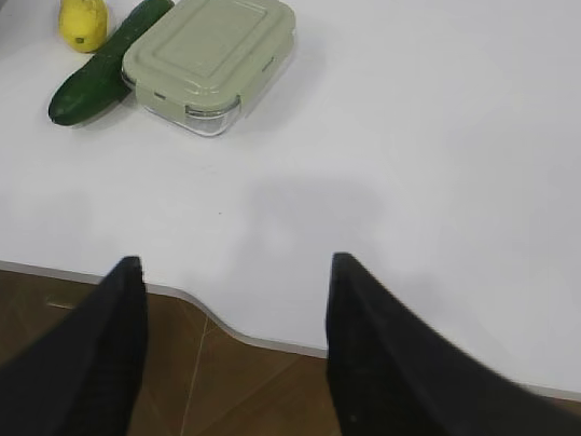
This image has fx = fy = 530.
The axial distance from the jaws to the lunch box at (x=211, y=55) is 31.4 centimeters.
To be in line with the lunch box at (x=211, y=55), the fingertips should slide 1.1 centimeters to the left.
